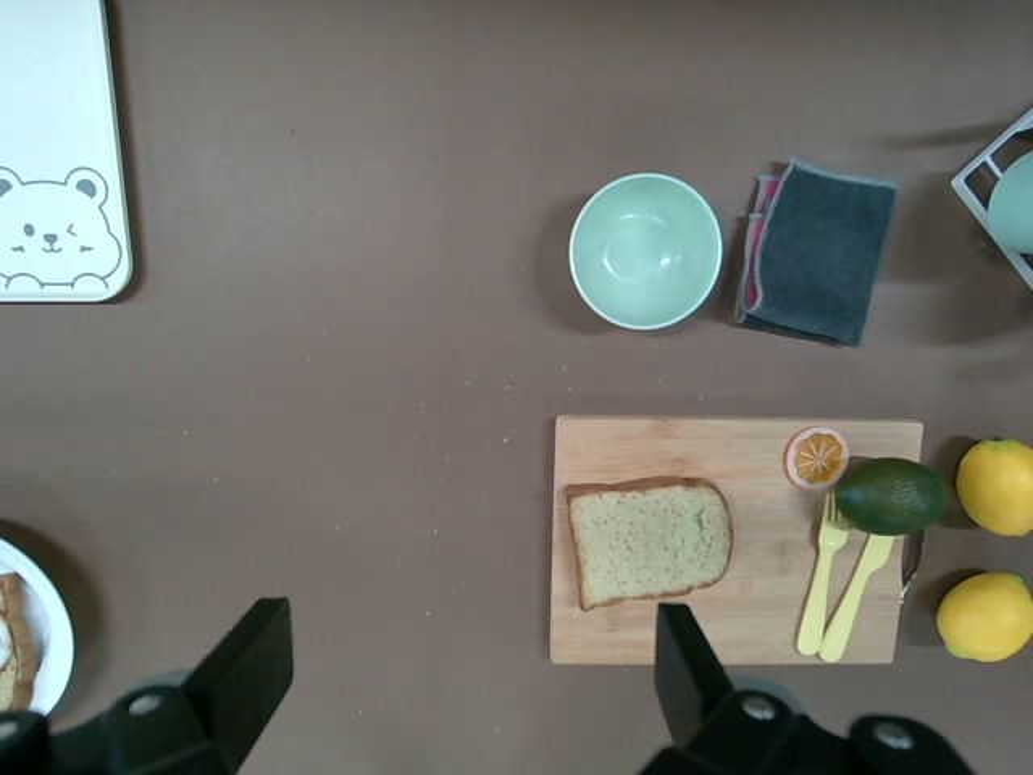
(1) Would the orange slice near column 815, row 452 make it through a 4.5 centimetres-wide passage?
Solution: no
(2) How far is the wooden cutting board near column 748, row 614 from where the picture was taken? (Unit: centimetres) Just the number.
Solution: 58.3
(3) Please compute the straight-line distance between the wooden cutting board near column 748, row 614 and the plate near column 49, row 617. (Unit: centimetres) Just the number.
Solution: 63.9
